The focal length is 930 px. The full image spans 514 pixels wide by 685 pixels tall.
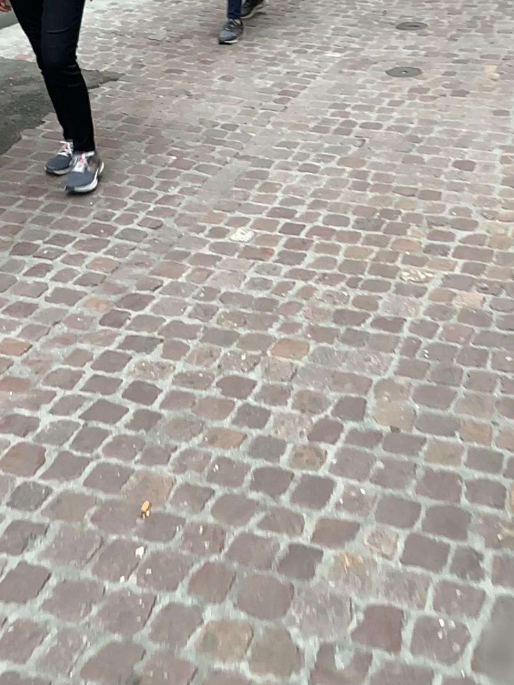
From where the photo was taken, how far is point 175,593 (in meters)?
1.91

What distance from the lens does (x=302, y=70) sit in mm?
4843

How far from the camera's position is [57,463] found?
2274mm

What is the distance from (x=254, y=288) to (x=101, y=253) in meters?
0.59

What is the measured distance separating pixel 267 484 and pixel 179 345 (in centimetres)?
66

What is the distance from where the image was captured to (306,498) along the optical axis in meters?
2.14

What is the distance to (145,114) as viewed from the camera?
14.1 feet

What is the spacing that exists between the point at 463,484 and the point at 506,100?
2.79 meters

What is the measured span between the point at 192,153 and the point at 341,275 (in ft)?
3.99

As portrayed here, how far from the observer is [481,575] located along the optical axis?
1908 millimetres

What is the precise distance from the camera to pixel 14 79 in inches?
184

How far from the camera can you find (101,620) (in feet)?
6.12

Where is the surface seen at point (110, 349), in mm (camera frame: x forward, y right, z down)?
(2692, -420, 19)

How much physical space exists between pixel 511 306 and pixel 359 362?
0.56m

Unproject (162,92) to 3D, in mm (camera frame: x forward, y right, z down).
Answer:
(4559, -471, -1244)

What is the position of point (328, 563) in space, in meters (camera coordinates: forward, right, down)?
(1.96, 0.15, 0.46)

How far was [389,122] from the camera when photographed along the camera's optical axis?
13.8 feet
